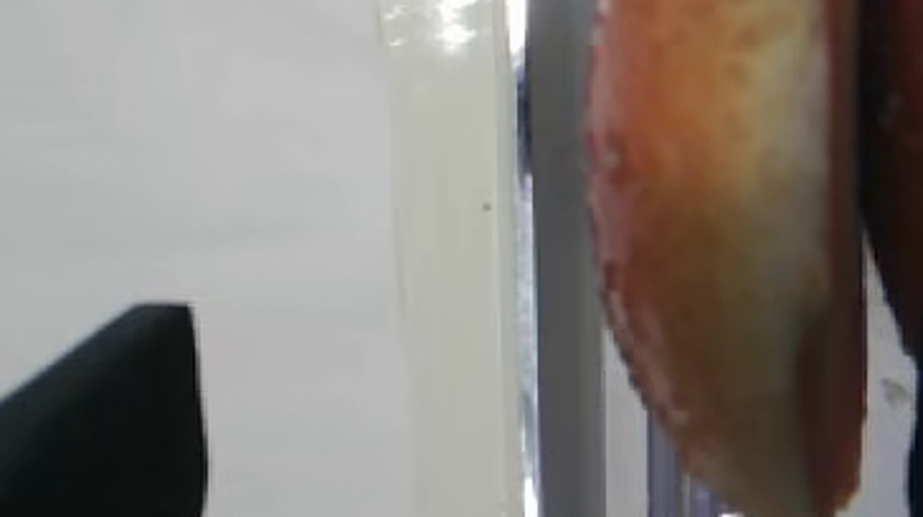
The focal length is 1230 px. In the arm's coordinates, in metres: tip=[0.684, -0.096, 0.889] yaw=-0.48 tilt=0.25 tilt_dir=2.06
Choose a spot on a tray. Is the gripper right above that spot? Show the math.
Tray: at (505, 219)
Spot straight below the gripper: (668, 149)
Error right in the image ≈ -0.028 m
Error up in the image ≈ -0.015 m
Image right, in the arm's axes = (cos(yaw), sin(yaw)) = (cos(-0.48), sin(-0.48)) = (0.887, -0.462)
Image up, in the arm's axes = (-sin(yaw), cos(yaw)) = (0.462, 0.887)
Move = error right × image right + error up × image up = -0.028 × (0.887, -0.462) + (-0.015) × (0.462, 0.887) = (-0.032, 0.000) m
Target = tip + move = (0.684, -0.096) + (-0.032, 0.000) = (0.652, -0.096) m
Distance to move = √((-0.032)² + 0.000²) = 0.032 m
Lined up (within 0.02 m)? 0.032 ≥ 0.02, so no
